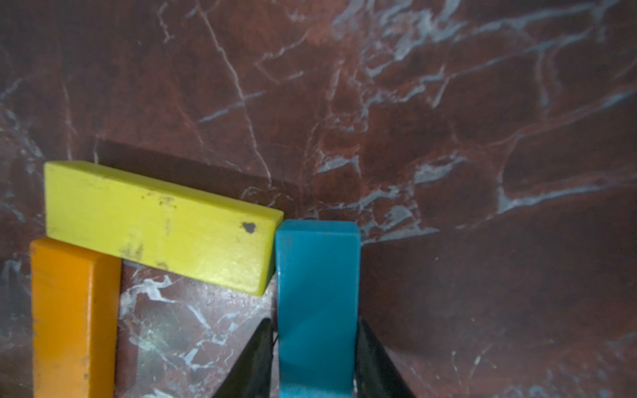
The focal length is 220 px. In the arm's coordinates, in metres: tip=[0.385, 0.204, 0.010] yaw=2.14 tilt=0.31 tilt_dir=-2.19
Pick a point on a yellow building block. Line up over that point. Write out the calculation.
Yellow building block: at (197, 234)
Going straight down, the gripper lands at: (312, 327)
Offset right in the picture ≈ -0.041 m
Offset up in the picture ≈ 0.040 m
Picture right, in the arm's axes = (cos(yaw), sin(yaw)) = (cos(2.14), sin(2.14)) = (-0.539, 0.842)
Picture up, in the arm's axes = (-sin(yaw), cos(yaw)) = (-0.842, -0.539)
Move = offset right · picture right + offset up · picture up = -0.041 · (-0.539, 0.842) + 0.040 · (-0.842, -0.539) = (-0.012, -0.056) m
Goal = tip + move = (0.385, 0.204) + (-0.012, -0.056) = (0.373, 0.148) m
Distance to move = √((-0.012)² + (-0.056)²) = 0.057 m
Lined up before the move (within 0.02 m)? 0.057 ≥ 0.02, so no
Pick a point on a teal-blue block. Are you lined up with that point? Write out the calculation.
Teal-blue block: at (317, 247)
Going straight down, the gripper lands at: (312, 327)
Offset right in the picture ≈ 0.003 m
Offset up in the picture ≈ 0.038 m
Picture right, in the arm's axes = (cos(yaw), sin(yaw)) = (cos(2.14), sin(2.14)) = (-0.539, 0.842)
Picture up, in the arm's axes = (-sin(yaw), cos(yaw)) = (-0.842, -0.539)
Move = offset right · picture right + offset up · picture up = 0.003 · (-0.539, 0.842) + 0.038 · (-0.842, -0.539) = (-0.034, -0.018) m
Goal = tip + move = (0.385, 0.204) + (-0.034, -0.018) = (0.351, 0.186) m
Distance to move = √((-0.034)² + (-0.018)²) = 0.038 m
Lined up (within 0.02 m)? 0.038 ≥ 0.02, so no
